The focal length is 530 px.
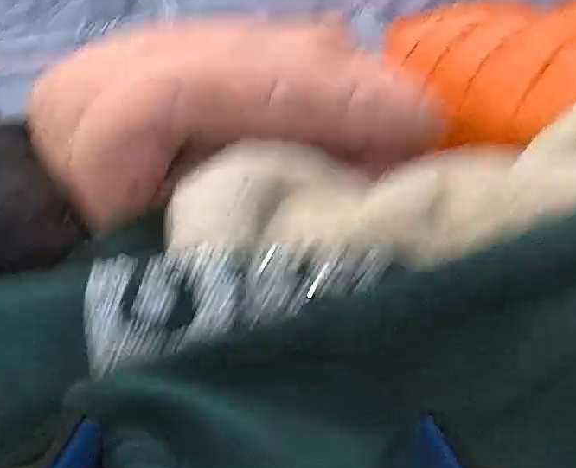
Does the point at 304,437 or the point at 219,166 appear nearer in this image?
the point at 304,437

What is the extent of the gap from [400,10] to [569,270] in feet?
2.783

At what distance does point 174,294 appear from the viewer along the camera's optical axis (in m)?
0.136

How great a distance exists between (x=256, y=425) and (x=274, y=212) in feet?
0.320

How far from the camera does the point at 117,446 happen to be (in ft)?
0.331

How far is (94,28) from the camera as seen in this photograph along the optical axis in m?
0.787

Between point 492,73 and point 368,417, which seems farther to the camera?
point 492,73

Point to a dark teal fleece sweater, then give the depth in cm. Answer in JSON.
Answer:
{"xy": [515, 355], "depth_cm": 12.0}

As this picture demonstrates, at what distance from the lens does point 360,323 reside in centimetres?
12.0

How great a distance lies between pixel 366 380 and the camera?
4.65 inches

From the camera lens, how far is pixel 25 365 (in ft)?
0.411

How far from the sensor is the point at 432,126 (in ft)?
0.949

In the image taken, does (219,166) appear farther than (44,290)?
Yes

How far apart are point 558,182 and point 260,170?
0.127m

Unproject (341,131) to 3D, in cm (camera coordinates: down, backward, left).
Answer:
(-5.2, -26.4, -2.7)

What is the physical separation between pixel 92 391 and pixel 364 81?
0.221 metres

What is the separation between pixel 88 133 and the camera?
21.7 cm

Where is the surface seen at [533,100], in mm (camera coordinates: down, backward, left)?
(-93, -326, -165)
